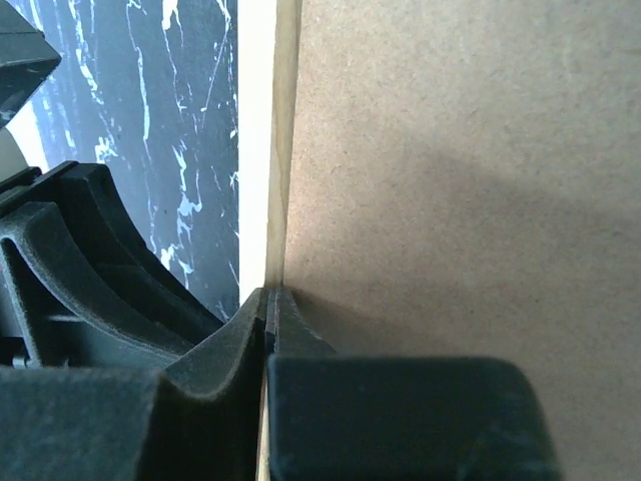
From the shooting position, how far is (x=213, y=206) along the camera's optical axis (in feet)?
0.63

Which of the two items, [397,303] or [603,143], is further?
[397,303]

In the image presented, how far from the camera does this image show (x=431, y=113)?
0.09 meters

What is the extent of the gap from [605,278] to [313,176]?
0.240 ft

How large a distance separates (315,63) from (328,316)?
0.08 meters

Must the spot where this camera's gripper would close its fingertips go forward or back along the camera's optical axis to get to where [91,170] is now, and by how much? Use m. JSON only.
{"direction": "forward", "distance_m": 0.021}

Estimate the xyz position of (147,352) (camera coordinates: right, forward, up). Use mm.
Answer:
(-64, 155, -41)

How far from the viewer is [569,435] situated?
0.294ft

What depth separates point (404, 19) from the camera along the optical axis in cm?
8.7

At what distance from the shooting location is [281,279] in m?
0.15

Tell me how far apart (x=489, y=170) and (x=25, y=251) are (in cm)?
13.0

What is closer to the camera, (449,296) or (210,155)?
(449,296)

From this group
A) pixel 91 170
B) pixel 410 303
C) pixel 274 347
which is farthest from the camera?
pixel 91 170

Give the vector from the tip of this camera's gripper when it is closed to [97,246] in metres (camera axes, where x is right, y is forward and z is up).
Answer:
(-0.073, 0.023, 0.017)

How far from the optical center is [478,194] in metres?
0.09

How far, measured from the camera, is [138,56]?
0.20 meters

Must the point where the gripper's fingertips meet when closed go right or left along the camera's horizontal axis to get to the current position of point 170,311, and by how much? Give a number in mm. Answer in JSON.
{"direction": "left", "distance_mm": 45}

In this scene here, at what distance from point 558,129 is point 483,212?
0.02 metres

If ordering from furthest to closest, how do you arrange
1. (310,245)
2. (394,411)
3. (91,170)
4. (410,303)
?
(91,170)
(310,245)
(410,303)
(394,411)

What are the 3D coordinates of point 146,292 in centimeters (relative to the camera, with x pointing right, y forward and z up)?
(-7.2, 17.6, -2.1)

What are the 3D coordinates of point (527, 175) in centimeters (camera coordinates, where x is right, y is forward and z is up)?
(3.6, 7.9, 1.1)

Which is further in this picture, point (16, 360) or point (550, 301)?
point (16, 360)

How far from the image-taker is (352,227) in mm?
119

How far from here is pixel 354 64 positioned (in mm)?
100

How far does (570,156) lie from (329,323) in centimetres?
8.9

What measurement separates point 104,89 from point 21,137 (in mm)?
338

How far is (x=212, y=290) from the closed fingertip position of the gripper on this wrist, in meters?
0.09
